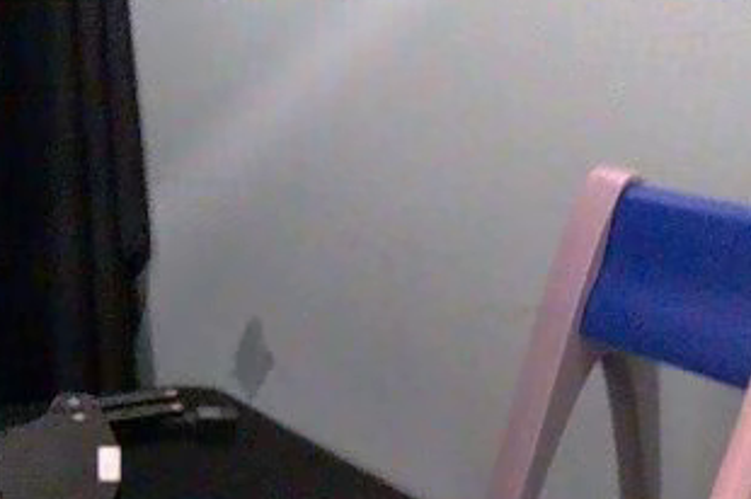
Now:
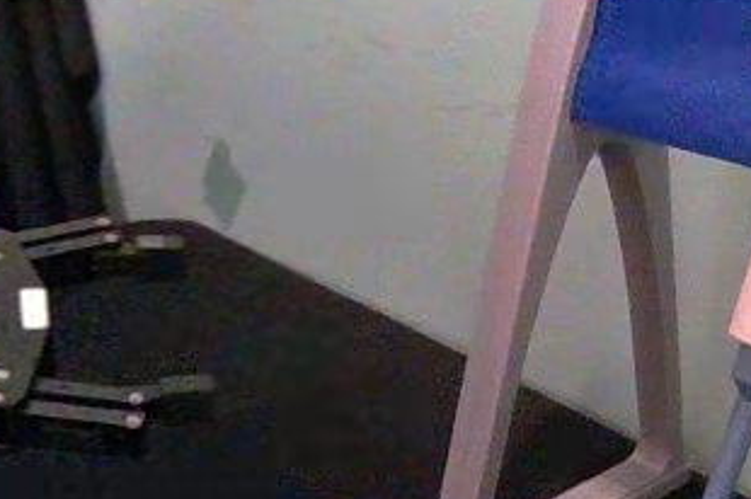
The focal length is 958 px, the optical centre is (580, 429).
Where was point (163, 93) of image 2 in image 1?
[208, 276]
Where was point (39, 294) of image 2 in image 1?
[114, 451]
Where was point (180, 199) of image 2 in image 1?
[211, 369]
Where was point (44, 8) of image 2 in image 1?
[111, 197]
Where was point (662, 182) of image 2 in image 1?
[653, 392]
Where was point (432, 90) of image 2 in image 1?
[455, 293]
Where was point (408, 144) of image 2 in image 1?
[429, 337]
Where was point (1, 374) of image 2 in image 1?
out of view
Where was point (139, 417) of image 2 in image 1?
out of view
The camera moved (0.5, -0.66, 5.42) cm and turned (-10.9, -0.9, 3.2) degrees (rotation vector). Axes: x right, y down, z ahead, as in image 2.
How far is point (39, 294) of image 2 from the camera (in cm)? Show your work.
In image 1: (114, 451)
Lens distortion: small
Corrected for the turn = (114, 451) rotated by (10.9, 0.9, -3.2) degrees = (124, 294)
Shift in x = 124 − 39 = 85 px
Pixels from centre = 124 − 580 = -456 px
Depth = (focal length × move right − pixels from centre × move ahead) / shift = (958 × 0.5 − (-456) × 5.42) / 85 = (479 − (-2471.52)) / 85 = 2950.52 / 85 = 34.7 cm
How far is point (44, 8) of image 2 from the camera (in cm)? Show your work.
In image 1: (111, 197)
Lens distortion: small
Corrected for the turn = (111, 197) rotated by (10.9, 0.9, -3.2) degrees = (82, 24)
Shift in x = 82 − 44 = 38 px
Pixels from centre = 82 − 580 = -498 px
Depth = (focal length × move right − pixels from centre × move ahead) / shift = (958 × 0.5 − (-498) × 5.42) / 38 = (479 − (-2699.16)) / 38 = 3178.16 / 38 = 83.6 cm
